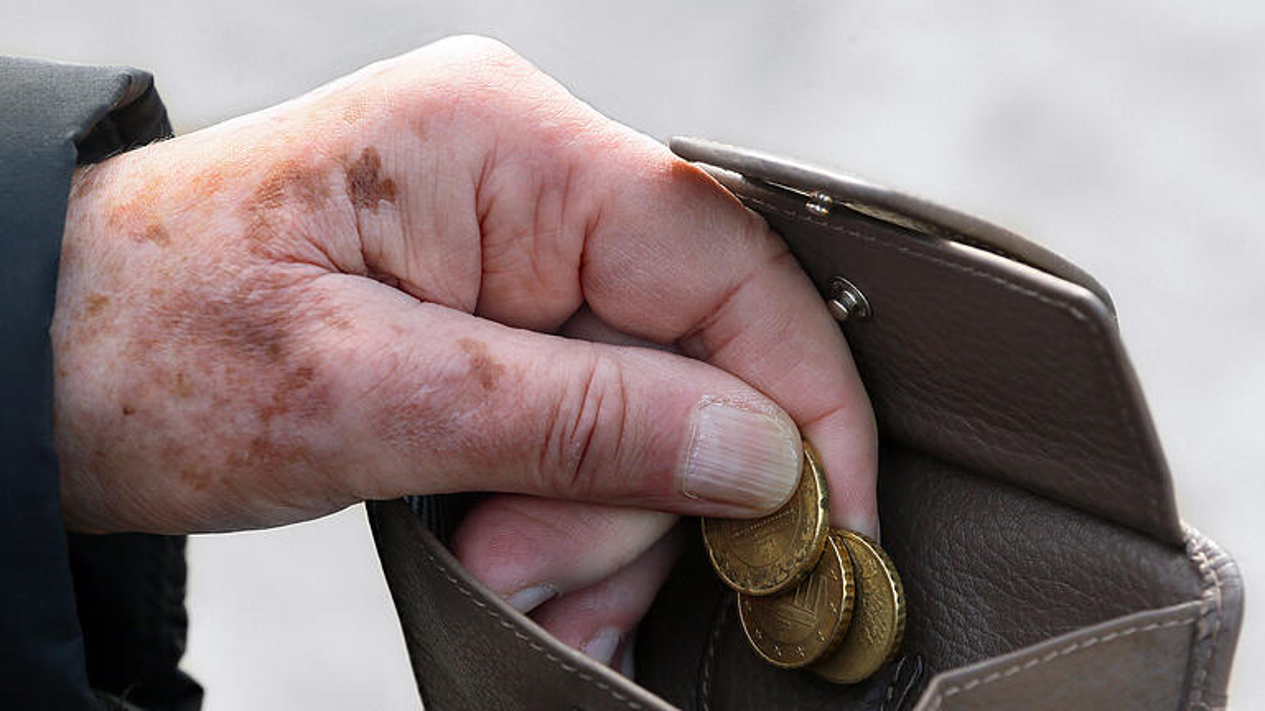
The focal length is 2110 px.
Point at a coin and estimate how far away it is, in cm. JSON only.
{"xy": [867, 614], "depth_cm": 30.1}
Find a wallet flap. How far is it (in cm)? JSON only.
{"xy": [974, 338], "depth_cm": 28.5}
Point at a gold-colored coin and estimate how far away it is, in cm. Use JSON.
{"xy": [773, 537], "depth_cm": 30.6}
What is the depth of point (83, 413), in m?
0.300
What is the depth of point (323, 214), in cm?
30.0
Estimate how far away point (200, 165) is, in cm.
30.7
